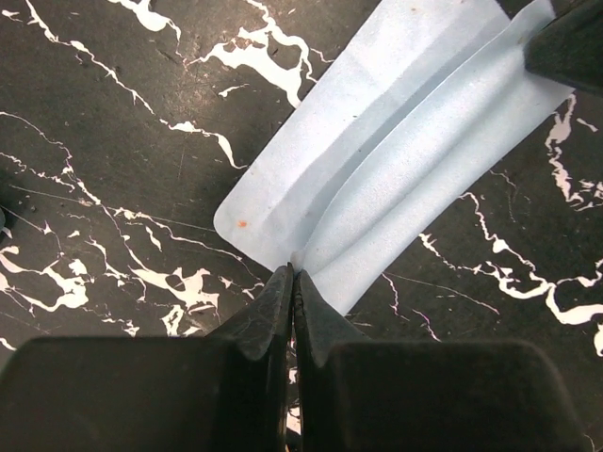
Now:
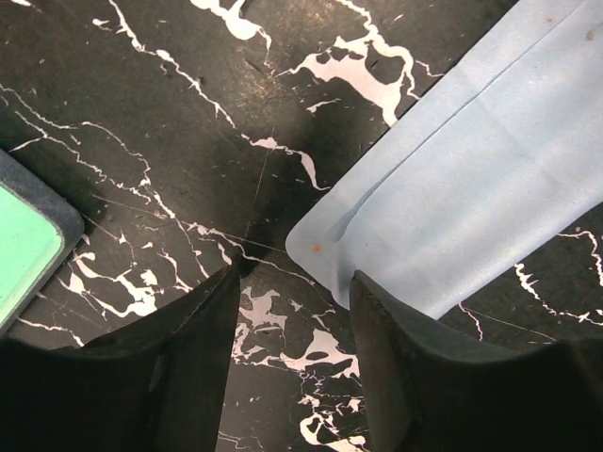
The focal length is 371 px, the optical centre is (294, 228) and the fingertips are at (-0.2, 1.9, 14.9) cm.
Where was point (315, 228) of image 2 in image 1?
[239, 205]
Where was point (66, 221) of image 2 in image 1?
out of view
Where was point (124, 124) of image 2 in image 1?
[42, 113]
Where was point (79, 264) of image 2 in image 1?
[1, 259]
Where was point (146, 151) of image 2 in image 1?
[66, 139]
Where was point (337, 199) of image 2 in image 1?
[257, 175]
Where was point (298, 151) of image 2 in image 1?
[214, 133]
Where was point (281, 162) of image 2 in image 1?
[199, 144]
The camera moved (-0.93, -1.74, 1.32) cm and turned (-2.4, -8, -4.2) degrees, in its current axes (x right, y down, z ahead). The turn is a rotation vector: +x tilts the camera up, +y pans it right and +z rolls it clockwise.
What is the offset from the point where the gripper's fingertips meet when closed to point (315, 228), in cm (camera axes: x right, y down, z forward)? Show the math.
Match in image 1: (239, 205)
Lens distortion: small
Without the rotation = (239, 205) rotated by (2.4, 8, 4.2) degrees = (293, 188)
Shift in y = 188 − 228 = -40 px
Pixels from centre = 188 − 228 = -40 px
Depth = (focal length × move down − pixels from centre × move ahead) / shift = (371 × (-1.74) − (-40) × 1.32) / (-40) = (-645.54 − (-52.8)) / (-40) = -592.74 / (-40) = 14.8 cm
Right of the camera = (x − centre x) × depth / focal length = (315 − 294) × 14.8 / 371 = 0.8 cm
Down from the camera = (y − centre y) × depth / focal length = (228 − 228) × 14.8 / 371 = 0.0 cm
Offset = (right, down, depth) − fingertips = (0.8, 0.0, 14.8) − (-0.2, 1.9, 14.9) = (1.0, -1.9, -0.1) cm
Between the fingers? maybe
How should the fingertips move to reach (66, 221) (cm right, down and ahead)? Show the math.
Match in image 1: out of view, so can't triangulate
Depth ≈ 13.6 cm
Right of the camera ≈ -8.5 cm
Down from the camera ≈ -0.2 cm
Offset = (right, down, depth) − fingertips = (-8.5, -0.2, 13.6) − (-0.2, 1.9, 14.9) = (-8.3, -2.1, -1.3) cm
Between the fingers? no
